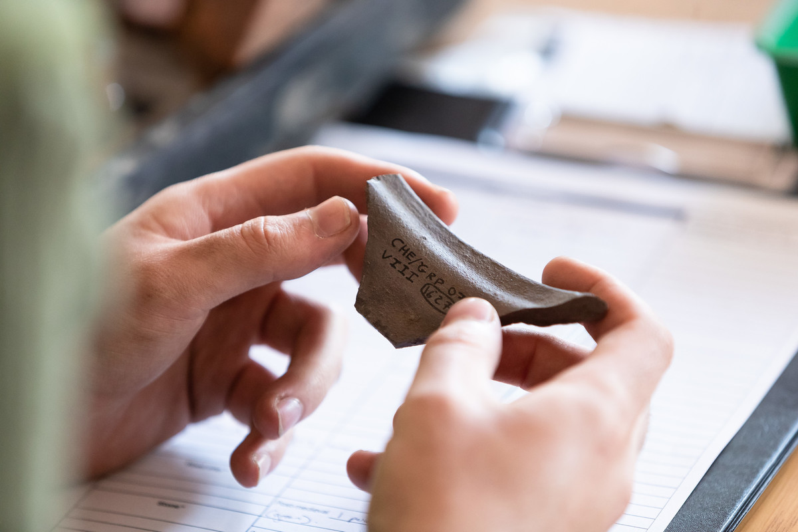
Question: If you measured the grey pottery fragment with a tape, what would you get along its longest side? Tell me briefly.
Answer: Around 8.2 cm long.

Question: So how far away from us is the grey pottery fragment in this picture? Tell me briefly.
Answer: About 35.7 cm from the camera.

